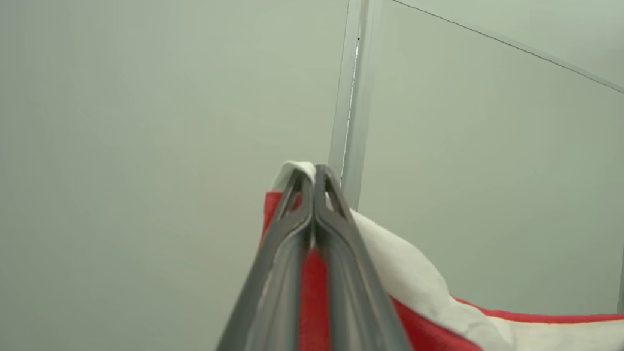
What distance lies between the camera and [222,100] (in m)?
0.485

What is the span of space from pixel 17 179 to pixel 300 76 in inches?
18.54

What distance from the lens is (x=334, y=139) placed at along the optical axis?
558mm

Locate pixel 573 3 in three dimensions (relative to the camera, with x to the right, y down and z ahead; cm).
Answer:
(72.0, -47.1, 76.5)

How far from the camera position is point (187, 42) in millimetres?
460

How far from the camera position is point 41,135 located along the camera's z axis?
0.401 m

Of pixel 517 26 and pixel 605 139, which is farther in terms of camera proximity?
pixel 605 139

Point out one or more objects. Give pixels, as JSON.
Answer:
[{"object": "garment", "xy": [424, 288]}]

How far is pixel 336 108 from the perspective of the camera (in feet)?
1.821

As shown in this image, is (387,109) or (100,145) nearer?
(100,145)

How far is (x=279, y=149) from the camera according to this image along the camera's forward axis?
0.520 meters

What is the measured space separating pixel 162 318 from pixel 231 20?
50.9 cm

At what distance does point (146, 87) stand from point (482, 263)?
770 millimetres

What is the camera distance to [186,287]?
18.90 inches

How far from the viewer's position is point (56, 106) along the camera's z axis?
40.5cm

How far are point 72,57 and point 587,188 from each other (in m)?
1.192

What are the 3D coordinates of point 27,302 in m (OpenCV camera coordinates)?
(-0.418, 0.189, 0.404)

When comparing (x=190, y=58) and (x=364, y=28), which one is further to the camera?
(x=364, y=28)
